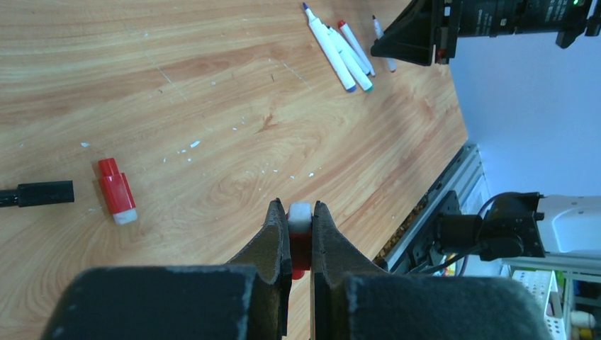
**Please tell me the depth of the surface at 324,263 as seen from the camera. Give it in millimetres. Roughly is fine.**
78 millimeters

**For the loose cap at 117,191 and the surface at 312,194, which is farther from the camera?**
the surface at 312,194

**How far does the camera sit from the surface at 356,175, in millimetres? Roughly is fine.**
371 millimeters

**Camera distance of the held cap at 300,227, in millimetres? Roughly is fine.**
111 millimeters

